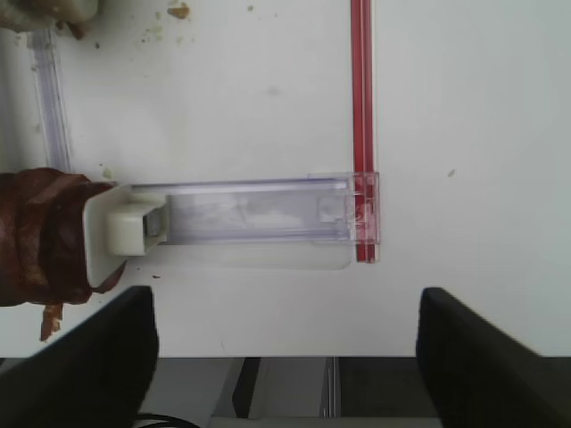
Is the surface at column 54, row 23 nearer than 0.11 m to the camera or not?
nope
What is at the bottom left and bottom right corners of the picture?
The gripper's dark fingers
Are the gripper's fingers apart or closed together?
Apart
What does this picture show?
A view from above of a white surface with a clear plastic piece, thin red strips, a shiny brown object and some crumbs, with two dark gripper fingers at the bottom.
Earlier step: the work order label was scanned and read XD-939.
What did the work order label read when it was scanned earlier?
XD-939
